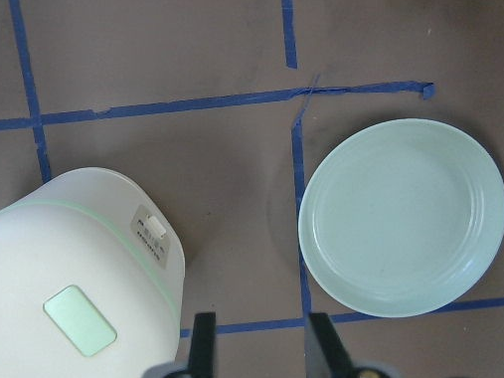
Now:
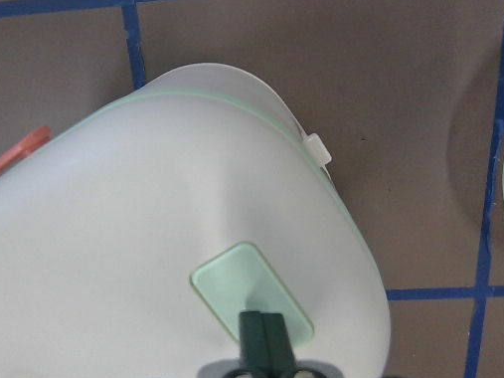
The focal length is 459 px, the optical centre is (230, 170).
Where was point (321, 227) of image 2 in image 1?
[120, 275]
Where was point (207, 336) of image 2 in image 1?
[55, 342]
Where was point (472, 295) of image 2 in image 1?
[301, 324]
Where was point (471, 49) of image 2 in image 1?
[272, 152]
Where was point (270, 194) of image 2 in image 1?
[87, 258]
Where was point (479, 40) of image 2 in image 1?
[277, 146]
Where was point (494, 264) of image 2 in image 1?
[313, 299]
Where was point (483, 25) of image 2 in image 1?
[278, 136]
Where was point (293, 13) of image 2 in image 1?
[152, 131]
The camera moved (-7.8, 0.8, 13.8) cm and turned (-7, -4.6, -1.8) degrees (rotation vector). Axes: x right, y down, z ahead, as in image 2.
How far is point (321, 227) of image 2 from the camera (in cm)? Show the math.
Same point in image 1: (120, 275)
Lens distortion: small
Corrected for the turn = (120, 275) rotated by (7, 4.6, 1.8) degrees = (158, 213)
Parallax in x = 158 - 321 = -163 px
Pixels from centre = 158 - 230 = -72 px
Depth = (focal length * move right - pixels from centre * move ahead) / parallax = (459 * (-7.8) - (-72) * 13.8) / (-163) = (-3580.2 - (-993.6)) / (-163) = -2586.6 / (-163) = 15.9 cm
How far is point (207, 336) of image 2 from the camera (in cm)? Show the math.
Same point in image 1: (55, 342)
Lens distortion: small
Corrected for the turn = (55, 342) rotated by (7, 4.6, 1.8) degrees = (97, 272)
Parallax in x = 97 - 207 = -110 px
Pixels from centre = 97 - 230 = -133 px
Depth = (focal length * move right - pixels from centre * move ahead) / parallax = (459 * (-7.8) - (-133) * 13.8) / (-110) = (-3580.2 - (-1835.4)) / (-110) = -1744.8 / (-110) = 15.9 cm
